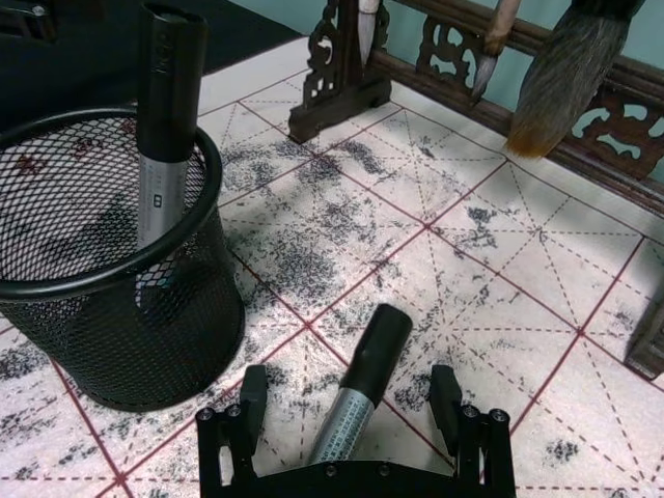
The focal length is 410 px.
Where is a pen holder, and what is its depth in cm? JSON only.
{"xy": [141, 348], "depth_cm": 13.6}
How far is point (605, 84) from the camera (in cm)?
17.9
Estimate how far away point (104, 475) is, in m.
0.153
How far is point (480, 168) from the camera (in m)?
0.286
